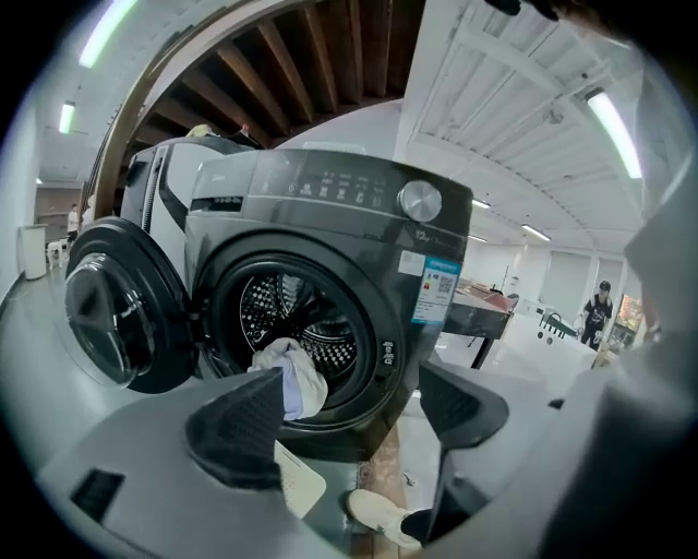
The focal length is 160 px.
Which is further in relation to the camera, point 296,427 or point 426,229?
point 296,427

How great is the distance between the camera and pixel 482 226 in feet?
13.13

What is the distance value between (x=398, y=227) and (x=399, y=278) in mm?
79

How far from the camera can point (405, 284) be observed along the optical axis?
0.829 ft

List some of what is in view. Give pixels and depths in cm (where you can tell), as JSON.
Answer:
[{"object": "label", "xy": [436, 287], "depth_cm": 25.0}, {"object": "clothes", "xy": [291, 376], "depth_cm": 33.0}, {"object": "round knob", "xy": [420, 201], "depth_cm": 22.2}, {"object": "door", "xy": [112, 318]}]

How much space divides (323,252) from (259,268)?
12.8 cm

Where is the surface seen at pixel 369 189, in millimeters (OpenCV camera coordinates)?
(32, -138, 228)

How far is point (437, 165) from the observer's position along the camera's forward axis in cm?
240.5

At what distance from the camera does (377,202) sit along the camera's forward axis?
230mm

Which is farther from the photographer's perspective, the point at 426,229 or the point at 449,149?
the point at 449,149

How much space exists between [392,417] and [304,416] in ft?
0.67

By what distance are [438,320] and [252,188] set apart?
1.309ft

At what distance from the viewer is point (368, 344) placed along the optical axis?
0.946 feet

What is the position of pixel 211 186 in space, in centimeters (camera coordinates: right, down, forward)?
(-28.3, -19.6, 25.3)

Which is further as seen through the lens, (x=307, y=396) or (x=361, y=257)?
(x=307, y=396)

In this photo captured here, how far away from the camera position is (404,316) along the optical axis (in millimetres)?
264

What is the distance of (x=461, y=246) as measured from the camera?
0.775 ft

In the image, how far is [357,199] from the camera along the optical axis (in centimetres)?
23.1
